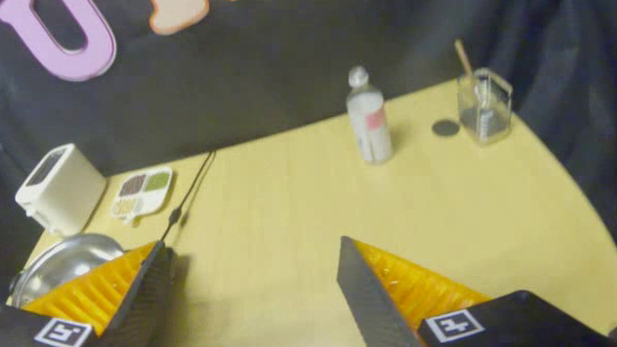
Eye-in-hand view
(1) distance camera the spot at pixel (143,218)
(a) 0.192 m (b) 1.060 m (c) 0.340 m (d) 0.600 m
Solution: d
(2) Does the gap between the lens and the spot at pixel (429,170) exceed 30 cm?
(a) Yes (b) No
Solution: a
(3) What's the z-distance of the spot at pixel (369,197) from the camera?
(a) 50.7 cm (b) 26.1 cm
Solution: a
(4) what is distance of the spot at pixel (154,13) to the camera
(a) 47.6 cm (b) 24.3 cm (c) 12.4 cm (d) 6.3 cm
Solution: a
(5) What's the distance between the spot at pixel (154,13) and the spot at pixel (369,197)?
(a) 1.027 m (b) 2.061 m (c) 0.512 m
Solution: c
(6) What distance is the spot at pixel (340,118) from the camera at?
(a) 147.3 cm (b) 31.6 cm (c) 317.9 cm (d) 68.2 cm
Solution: d
